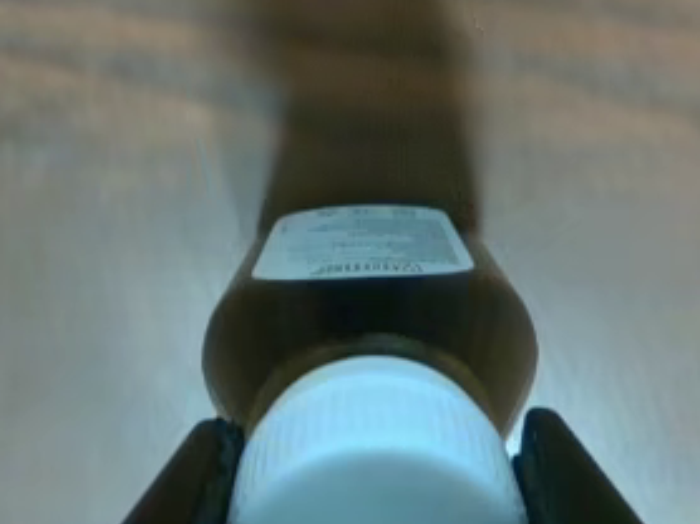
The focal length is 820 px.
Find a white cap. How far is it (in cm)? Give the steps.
Pixel: (378, 517)
Opposite edges: (235, 489), (517, 489)
Size in pixels = 517 - 235 = 282 px
Real size ≈ 2.6 cm
Depth = focal length · real size / size in pixels = 820 · 2.6 / 282 = 7.6 cm
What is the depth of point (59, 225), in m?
0.187
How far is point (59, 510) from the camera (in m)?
0.200
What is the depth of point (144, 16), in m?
0.179
